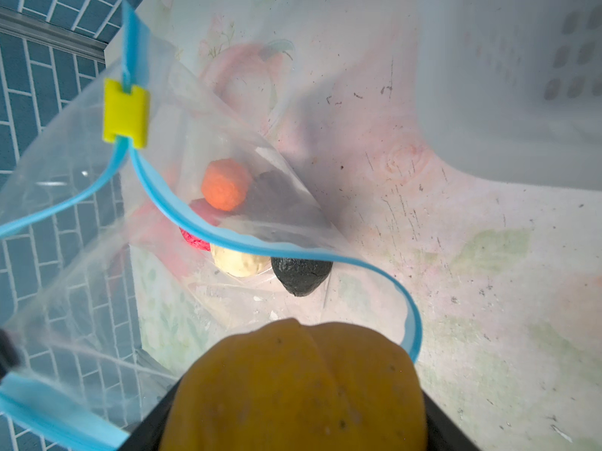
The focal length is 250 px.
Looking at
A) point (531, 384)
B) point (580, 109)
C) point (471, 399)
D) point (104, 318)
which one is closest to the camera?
point (580, 109)

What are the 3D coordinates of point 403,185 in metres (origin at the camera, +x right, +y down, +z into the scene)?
(0.086, -0.031, 0.220)

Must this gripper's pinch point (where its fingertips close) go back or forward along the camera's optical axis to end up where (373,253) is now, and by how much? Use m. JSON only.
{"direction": "forward", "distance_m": 0.150}

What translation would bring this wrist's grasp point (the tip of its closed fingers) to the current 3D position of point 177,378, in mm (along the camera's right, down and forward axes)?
(-275, 270, 459)

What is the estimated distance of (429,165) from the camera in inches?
8.17

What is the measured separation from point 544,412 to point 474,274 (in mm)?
97

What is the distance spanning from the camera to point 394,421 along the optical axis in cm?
5.9

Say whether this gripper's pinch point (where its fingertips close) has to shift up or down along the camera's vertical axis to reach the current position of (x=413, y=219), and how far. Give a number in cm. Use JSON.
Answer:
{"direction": "up", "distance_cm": 5.9}

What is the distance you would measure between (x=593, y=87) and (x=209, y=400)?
0.238 metres

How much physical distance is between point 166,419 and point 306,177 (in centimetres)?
23.8

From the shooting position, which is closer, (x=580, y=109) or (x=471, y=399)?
(x=580, y=109)

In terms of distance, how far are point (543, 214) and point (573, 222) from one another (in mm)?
15

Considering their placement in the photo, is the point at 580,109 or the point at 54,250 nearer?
the point at 580,109

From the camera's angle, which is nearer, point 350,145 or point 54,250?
point 350,145

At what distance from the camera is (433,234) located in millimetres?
211

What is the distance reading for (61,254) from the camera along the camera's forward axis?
22.42 inches

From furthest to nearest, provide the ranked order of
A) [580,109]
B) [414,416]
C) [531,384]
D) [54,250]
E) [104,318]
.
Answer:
[104,318]
[54,250]
[531,384]
[580,109]
[414,416]

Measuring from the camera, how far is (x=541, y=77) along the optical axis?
166mm

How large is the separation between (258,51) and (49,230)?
61.5 centimetres

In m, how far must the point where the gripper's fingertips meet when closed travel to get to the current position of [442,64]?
0.131

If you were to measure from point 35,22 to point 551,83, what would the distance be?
84.7 cm

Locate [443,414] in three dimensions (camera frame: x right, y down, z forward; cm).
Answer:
(4.0, 5.0, 7.1)

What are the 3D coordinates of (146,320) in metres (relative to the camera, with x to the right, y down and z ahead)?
(-0.396, 0.230, 0.628)

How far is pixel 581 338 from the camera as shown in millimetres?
165

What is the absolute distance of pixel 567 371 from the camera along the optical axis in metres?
0.170

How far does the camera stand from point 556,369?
17.3 centimetres

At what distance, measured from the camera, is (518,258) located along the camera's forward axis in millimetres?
180
